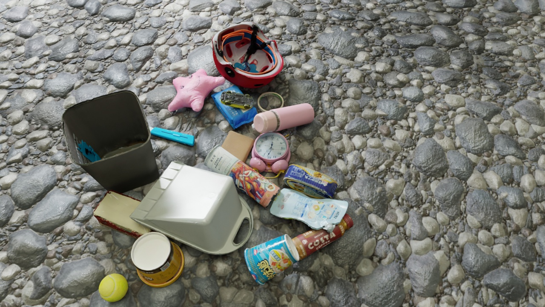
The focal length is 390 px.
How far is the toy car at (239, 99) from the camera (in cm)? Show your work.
Endpoints: (220, 96), (253, 103)
Physical size: about 10.5 cm
Size in the image = sqrt((253 - 220)^2 + (103 - 96)^2) = 34 px
Depth = focal length * physical size / size in the image = 390 * 10.5 / 34 = 120.4 cm
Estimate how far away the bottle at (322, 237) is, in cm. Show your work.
Endpoints: (297, 249), (352, 219)
Physical size: about 16.5 cm
Size in the image = sqrt((352 - 297)^2 + (249 - 219)^2) = 63 px
Depth = focal length * physical size / size in the image = 390 * 16.5 / 63 = 102.1 cm
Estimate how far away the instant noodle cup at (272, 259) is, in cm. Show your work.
Endpoints: (248, 269), (297, 250)
Physical size: about 12.8 cm
Size in the image = sqrt((297 - 248)^2 + (269 - 250)^2) = 53 px
Depth = focal length * physical size / size in the image = 390 * 12.8 / 53 = 94.2 cm
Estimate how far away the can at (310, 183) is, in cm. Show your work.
Endpoints: (285, 173), (335, 191)
Physical size: about 14.9 cm
Size in the image = sqrt((335 - 285)^2 + (191 - 173)^2) = 53 px
Depth = focal length * physical size / size in the image = 390 * 14.9 / 53 = 109.6 cm
